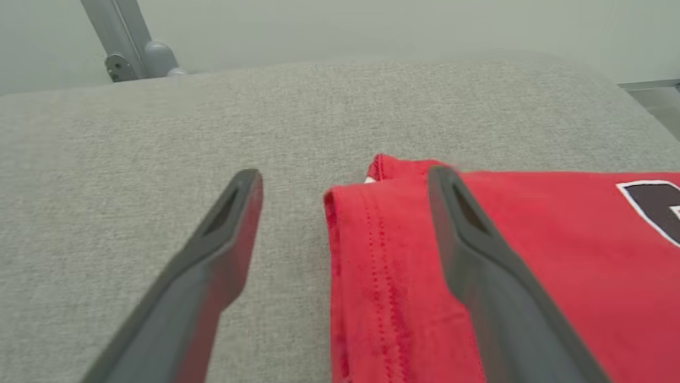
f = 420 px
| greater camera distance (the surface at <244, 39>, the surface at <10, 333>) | the surface at <244, 39> |
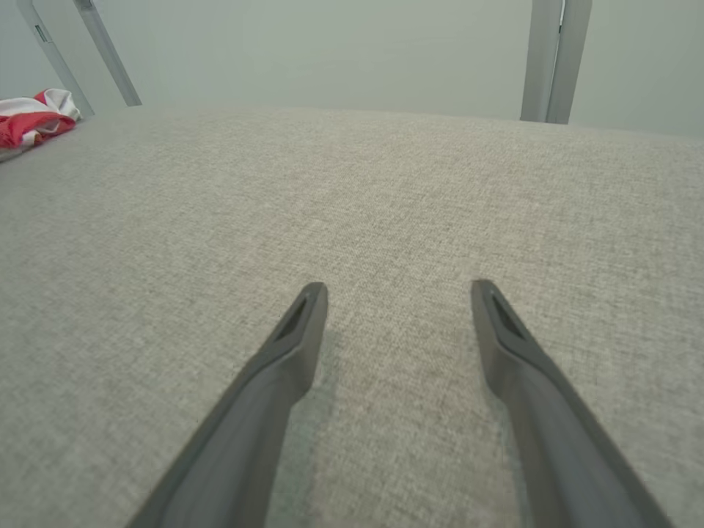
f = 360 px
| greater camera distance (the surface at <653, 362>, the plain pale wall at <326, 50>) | the plain pale wall at <326, 50> |
